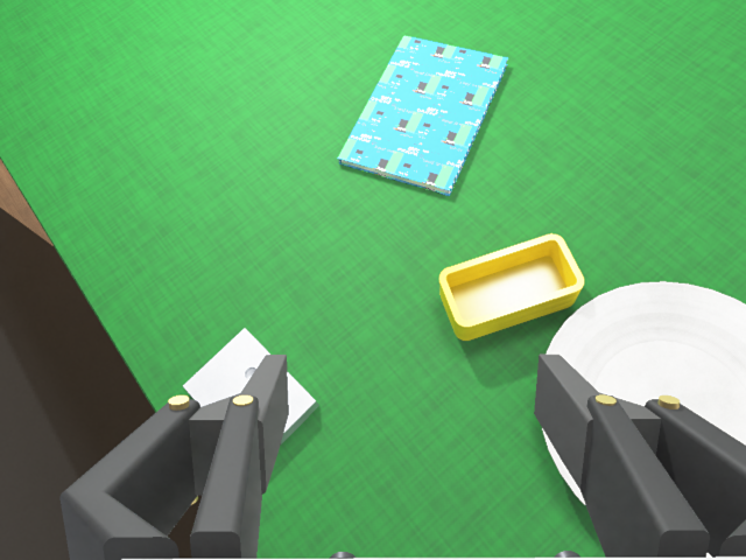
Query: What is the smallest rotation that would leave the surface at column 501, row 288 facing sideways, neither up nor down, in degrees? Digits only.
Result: 90
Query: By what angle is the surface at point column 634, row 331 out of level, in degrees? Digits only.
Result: 20
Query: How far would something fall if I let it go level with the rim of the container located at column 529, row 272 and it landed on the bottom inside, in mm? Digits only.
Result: 31
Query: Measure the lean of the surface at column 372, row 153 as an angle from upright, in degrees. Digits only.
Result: 90
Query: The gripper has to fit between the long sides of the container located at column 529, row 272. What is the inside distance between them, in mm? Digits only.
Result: 47
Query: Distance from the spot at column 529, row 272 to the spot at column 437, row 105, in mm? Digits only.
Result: 214
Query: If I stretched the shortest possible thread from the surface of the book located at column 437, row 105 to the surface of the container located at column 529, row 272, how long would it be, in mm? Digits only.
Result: 91
